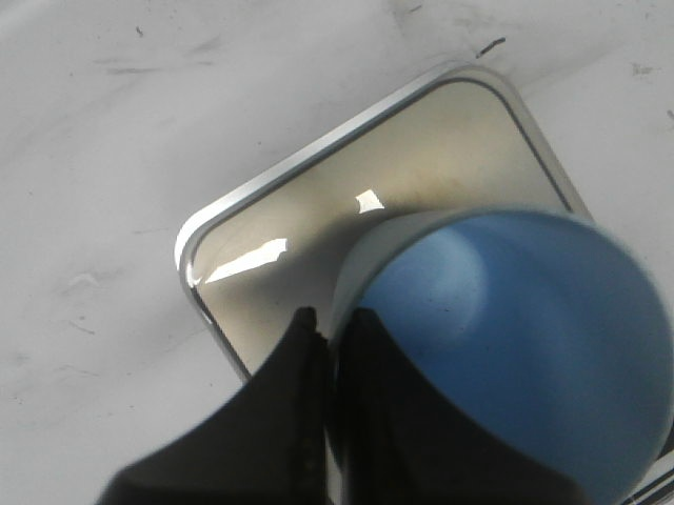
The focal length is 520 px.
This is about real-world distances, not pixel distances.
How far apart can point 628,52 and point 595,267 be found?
130mm

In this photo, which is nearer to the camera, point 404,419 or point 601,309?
point 404,419

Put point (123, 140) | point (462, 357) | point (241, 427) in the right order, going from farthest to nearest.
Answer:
1. point (123, 140)
2. point (462, 357)
3. point (241, 427)

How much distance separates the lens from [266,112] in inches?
8.68

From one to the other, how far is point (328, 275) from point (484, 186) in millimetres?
66

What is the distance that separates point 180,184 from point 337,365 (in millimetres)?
136

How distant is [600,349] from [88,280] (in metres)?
0.194

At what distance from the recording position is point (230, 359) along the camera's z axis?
188 millimetres

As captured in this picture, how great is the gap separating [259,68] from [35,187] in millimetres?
106

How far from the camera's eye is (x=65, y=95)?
0.218 metres

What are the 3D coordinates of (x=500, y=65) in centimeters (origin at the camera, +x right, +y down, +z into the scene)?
(7.1, -7.1, 22.6)

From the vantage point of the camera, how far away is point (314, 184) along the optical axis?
18.5 cm

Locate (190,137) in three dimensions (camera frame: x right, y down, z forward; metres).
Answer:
(-0.063, -0.039, 0.220)

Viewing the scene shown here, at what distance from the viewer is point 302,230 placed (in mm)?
185

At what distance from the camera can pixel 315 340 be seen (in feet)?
0.350

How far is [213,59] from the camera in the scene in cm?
22.0

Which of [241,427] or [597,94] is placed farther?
[597,94]

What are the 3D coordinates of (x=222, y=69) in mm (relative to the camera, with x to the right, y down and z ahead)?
(-49, -68, 220)

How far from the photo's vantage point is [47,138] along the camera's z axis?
0.715 ft

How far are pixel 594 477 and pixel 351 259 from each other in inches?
3.66

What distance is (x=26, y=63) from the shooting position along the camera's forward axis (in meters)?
0.217

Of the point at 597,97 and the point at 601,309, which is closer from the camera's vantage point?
the point at 601,309

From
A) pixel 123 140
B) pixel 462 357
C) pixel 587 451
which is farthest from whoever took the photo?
pixel 123 140
